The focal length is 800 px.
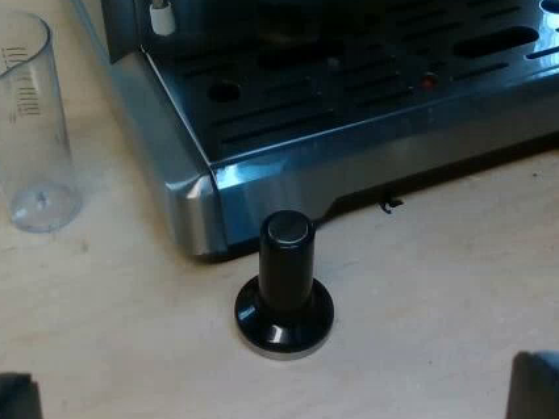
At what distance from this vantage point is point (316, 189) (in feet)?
1.39

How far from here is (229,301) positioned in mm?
411

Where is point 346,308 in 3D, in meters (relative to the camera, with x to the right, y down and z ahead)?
(0.035, 0.051, 0.411)

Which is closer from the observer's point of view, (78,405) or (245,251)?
(78,405)

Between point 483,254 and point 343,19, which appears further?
point 343,19

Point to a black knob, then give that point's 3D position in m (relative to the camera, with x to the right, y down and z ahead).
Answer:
(284,289), at (0.002, 0.037, 0.368)

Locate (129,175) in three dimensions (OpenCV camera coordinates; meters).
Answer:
(-0.090, -0.021, 0.476)

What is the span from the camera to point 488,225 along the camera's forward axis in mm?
455

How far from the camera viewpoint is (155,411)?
365 mm

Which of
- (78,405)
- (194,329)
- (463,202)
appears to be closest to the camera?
(78,405)

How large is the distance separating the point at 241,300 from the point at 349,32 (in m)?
0.19

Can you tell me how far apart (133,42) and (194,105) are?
0.213 feet

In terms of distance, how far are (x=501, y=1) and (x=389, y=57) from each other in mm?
94

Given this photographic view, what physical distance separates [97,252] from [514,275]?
22.5 centimetres

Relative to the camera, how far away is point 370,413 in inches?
14.48

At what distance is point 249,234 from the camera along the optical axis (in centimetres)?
42.0

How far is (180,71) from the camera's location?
45.6 centimetres

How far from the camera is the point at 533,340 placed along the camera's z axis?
40.0 centimetres

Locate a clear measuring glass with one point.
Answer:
[15,118]
